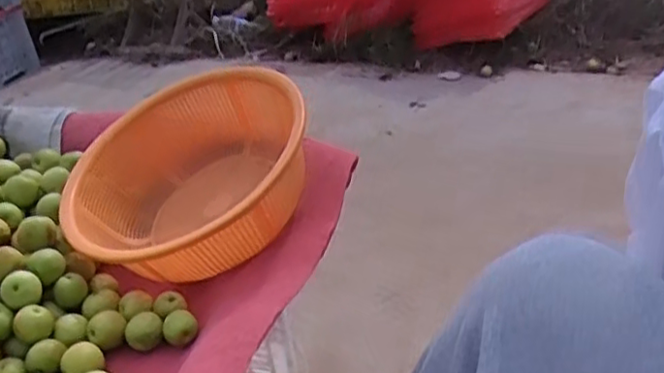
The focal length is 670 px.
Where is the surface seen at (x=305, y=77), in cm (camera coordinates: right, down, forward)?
(-6.4, -26.9, 164.6)

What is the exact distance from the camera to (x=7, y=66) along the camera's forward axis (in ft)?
6.304

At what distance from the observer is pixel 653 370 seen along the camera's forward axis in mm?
419

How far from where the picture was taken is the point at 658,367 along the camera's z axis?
0.419 metres

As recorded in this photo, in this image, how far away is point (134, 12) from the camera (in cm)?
198.3

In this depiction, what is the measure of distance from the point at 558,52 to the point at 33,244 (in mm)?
1399

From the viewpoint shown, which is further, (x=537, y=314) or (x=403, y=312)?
(x=403, y=312)

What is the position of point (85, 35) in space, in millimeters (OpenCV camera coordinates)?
(-731, -449, 1986)

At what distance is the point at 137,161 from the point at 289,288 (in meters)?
0.278

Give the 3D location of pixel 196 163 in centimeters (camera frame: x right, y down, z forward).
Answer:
(-15.3, -2.6, 75.6)

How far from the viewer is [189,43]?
194.1cm

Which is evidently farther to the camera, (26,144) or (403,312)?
(403,312)

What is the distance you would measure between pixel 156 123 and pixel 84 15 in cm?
139.3

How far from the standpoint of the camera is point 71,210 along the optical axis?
65.1 cm

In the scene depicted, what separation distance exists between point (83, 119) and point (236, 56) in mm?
1087

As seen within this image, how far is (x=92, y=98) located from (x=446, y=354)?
139.9 centimetres

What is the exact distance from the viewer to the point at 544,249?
0.499m

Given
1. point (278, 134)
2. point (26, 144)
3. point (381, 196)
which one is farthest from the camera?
point (381, 196)

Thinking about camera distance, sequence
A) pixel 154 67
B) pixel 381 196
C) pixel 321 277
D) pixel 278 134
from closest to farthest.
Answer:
pixel 278 134 < pixel 321 277 < pixel 381 196 < pixel 154 67

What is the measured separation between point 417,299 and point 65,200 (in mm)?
638

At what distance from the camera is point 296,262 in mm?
600

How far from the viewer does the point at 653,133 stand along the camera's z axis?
65.6 centimetres
